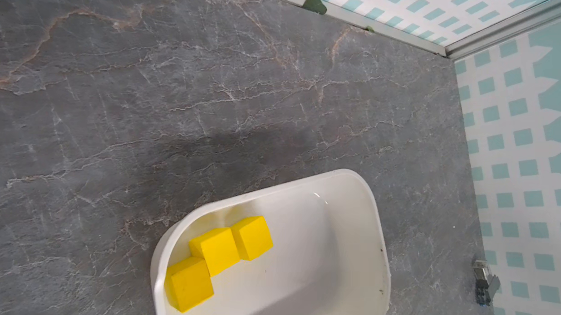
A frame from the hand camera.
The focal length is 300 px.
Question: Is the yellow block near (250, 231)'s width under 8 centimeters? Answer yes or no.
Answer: yes

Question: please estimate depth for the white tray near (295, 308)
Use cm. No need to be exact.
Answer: The distance from the camera to the white tray near (295, 308) is 33 centimeters.

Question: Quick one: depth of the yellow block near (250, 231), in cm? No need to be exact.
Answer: The distance from the camera to the yellow block near (250, 231) is 28 centimeters.

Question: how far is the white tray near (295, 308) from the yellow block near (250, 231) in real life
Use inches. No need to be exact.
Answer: In the real scene, the yellow block near (250, 231) and the white tray near (295, 308) are separated by 4 inches, point to point.

